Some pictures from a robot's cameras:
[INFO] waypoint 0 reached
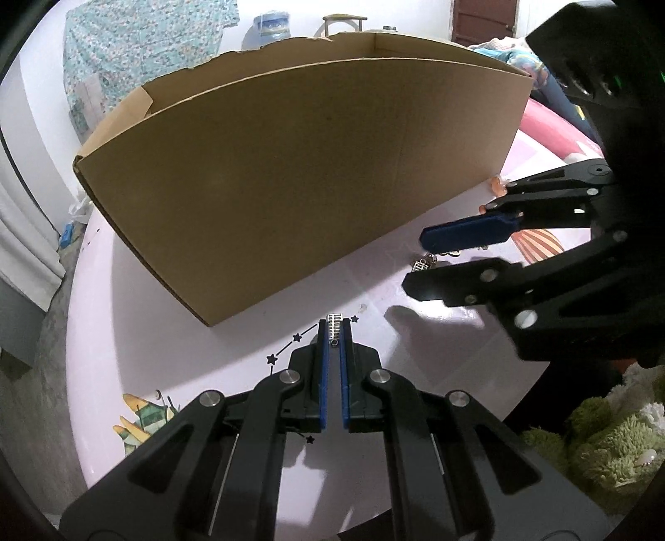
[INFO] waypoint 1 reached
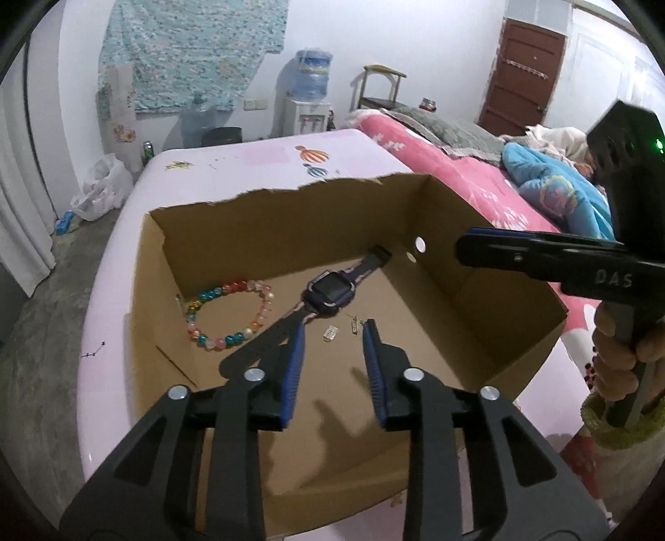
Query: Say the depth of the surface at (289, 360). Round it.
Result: 9 cm.
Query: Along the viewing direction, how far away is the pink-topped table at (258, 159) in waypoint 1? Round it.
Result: 48 cm.
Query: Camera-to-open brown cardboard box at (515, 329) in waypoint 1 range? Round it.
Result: 21 cm.
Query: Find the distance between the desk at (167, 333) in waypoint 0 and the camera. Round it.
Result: 13 cm.
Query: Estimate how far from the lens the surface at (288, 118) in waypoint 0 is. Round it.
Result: 7 cm.
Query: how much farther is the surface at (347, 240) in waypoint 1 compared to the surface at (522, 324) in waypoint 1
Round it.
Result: 9 cm.
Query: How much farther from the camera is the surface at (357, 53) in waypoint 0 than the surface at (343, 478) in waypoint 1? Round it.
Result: 10 cm.
